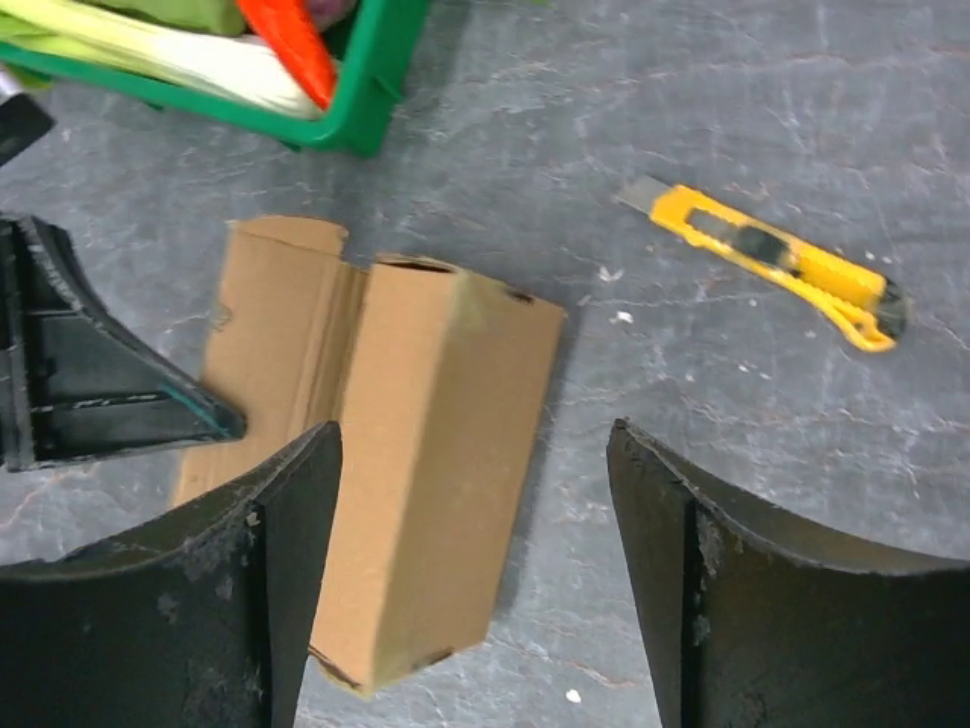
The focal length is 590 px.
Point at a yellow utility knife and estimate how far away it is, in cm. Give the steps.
Position in the image: (857, 296)
Endpoints: (650, 177), (902, 330)
Size in pixels = √((902 - 650)² + (330 - 177)²) = 295 px
Real size ≈ 13.9 cm
Distance = focal length × real size / size in pixels = 590 × 13.9 / 295 = 27.8 cm
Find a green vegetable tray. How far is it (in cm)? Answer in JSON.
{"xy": [372, 44], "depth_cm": 30.3}
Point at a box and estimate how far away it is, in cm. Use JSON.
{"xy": [429, 357], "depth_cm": 24.4}
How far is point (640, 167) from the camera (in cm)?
31.5
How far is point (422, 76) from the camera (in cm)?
35.9
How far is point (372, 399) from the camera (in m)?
0.256
